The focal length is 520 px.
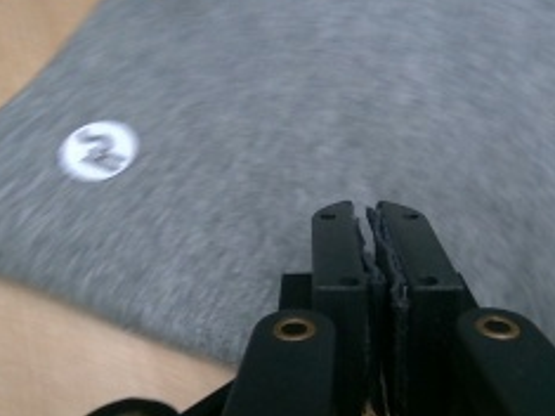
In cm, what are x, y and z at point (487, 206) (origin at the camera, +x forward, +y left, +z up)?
(13.1, -5.5, 0.0)

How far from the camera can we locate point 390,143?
0.146 metres

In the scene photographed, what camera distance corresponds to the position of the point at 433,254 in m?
0.080

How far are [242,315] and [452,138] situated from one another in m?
0.080

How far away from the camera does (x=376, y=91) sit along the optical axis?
16.0 cm

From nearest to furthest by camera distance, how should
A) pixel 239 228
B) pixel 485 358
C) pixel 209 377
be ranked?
pixel 485 358 → pixel 209 377 → pixel 239 228

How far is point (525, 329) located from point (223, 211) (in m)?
0.082

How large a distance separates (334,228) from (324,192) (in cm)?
4.4

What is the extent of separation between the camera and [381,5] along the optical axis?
175 millimetres

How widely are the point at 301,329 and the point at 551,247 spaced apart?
0.273 feet

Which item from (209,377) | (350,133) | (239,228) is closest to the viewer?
(209,377)

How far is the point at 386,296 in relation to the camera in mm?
84

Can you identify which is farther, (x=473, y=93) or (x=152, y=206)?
(x=473, y=93)

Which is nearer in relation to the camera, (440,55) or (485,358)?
(485,358)

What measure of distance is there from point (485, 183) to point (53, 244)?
10.8 cm

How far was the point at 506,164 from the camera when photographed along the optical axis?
0.138m

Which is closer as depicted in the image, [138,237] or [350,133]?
[138,237]

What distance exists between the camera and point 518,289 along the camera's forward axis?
117mm

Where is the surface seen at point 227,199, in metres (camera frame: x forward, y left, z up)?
(0.133, 0.012, 0.002)

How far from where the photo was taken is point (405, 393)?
0.250 feet

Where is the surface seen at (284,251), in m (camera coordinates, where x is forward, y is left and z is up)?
(0.123, -0.002, -0.010)

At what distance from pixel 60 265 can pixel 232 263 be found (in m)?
0.037

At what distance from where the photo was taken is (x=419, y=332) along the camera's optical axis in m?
0.073
